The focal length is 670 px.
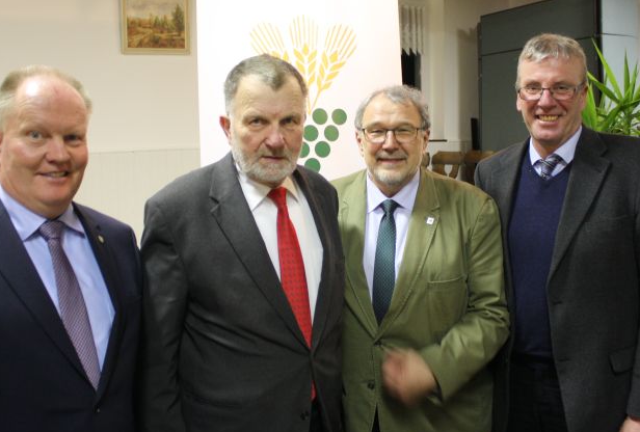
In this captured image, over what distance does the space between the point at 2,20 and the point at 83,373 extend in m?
4.26

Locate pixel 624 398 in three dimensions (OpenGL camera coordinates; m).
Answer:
(0.88, -0.53, -1.96)

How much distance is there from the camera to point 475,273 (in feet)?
6.21

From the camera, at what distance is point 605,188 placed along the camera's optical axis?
1936 mm

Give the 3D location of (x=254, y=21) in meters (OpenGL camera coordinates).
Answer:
(-0.27, 0.79, -2.73)

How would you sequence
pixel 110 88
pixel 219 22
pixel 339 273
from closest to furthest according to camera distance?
pixel 339 273 < pixel 219 22 < pixel 110 88

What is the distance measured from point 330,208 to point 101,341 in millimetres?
715

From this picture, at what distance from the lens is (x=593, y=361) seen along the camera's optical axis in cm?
190

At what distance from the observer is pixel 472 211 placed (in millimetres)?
1937

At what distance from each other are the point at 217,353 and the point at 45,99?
27.2 inches

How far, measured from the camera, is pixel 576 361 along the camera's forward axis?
1.91 metres

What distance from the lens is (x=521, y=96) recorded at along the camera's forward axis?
2055 mm

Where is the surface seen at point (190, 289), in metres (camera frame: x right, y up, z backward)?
(-0.31, -0.17, -1.58)

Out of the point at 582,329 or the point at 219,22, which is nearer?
the point at 582,329

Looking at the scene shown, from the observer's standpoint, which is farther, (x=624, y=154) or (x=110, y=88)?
(x=110, y=88)

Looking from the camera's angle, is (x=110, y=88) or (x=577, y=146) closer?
(x=577, y=146)

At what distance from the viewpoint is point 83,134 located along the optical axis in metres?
1.46

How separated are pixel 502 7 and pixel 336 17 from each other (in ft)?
18.2

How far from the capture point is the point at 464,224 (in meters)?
1.92

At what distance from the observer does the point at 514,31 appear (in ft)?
22.3

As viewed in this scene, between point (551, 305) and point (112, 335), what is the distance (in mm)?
1203

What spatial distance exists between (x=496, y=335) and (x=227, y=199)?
2.71ft

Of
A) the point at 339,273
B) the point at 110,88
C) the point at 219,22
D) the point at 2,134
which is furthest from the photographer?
the point at 110,88
